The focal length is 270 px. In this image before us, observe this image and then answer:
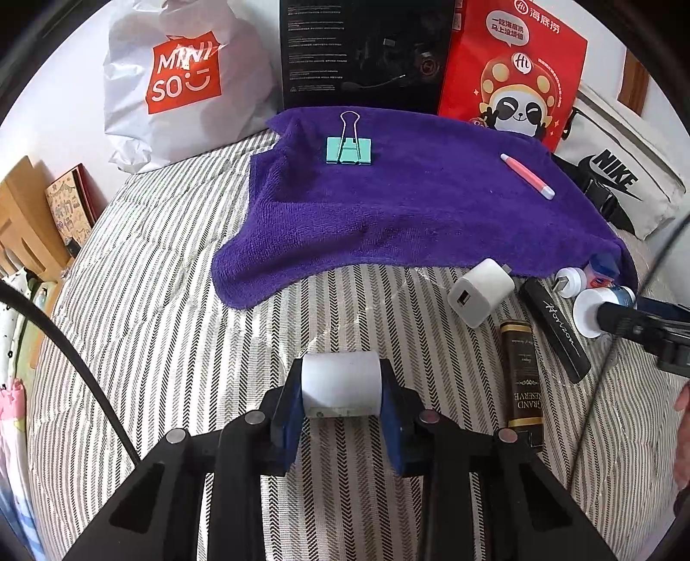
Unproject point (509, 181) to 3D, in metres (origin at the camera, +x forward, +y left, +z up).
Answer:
(0.234, -0.193, 0.134)

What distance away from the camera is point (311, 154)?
219 mm

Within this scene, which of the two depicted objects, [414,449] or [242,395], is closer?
[414,449]

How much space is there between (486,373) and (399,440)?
82mm

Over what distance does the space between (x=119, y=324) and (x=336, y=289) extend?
153 millimetres

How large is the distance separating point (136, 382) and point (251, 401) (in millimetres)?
76

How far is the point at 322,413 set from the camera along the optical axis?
0.334ft

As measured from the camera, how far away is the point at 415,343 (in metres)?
0.14

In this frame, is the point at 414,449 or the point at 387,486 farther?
the point at 387,486

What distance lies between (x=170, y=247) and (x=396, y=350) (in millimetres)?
180

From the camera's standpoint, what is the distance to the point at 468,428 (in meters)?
0.11

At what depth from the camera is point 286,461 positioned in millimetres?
67

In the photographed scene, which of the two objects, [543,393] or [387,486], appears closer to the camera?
[387,486]

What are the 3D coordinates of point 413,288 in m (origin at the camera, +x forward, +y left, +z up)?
(0.155, -0.044, 0.007)

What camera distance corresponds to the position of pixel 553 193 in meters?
0.22

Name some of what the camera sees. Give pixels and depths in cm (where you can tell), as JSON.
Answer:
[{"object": "purple towel", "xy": [410, 207]}, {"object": "binder clip", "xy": [348, 149], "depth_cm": 21.7}, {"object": "white block", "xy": [341, 384], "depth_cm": 10.0}]

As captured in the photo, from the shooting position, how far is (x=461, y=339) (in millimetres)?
136

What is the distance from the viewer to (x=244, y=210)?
19.3cm
